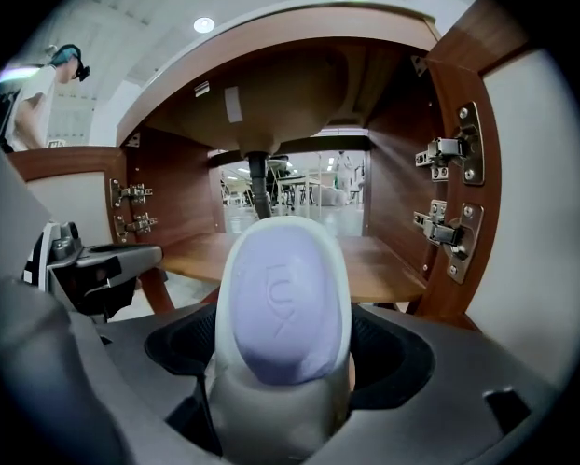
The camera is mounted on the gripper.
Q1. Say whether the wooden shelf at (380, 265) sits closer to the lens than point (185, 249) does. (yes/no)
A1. yes

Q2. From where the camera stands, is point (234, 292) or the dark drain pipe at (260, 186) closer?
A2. The nearer one is point (234, 292).

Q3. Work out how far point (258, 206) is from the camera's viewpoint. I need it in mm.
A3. Approximately 312 mm.

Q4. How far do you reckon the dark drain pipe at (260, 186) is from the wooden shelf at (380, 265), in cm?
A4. approx 27.3 cm

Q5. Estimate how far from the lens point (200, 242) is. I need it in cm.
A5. About 35.7 cm.

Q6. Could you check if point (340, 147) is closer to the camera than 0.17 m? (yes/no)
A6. no

